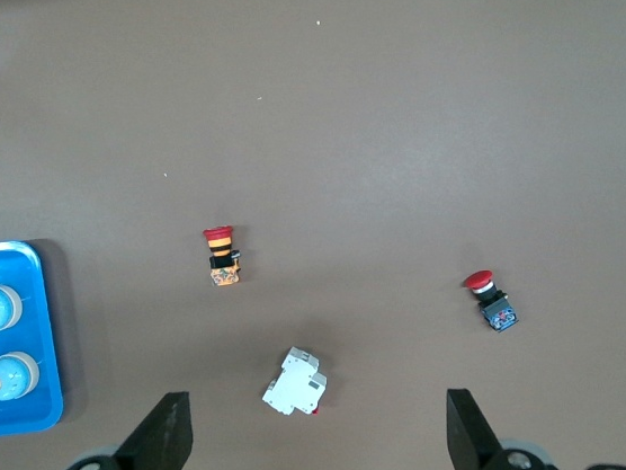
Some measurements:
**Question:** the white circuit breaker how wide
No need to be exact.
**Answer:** 60mm

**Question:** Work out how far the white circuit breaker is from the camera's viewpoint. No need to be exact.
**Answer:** 581mm

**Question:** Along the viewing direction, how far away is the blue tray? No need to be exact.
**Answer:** 609mm

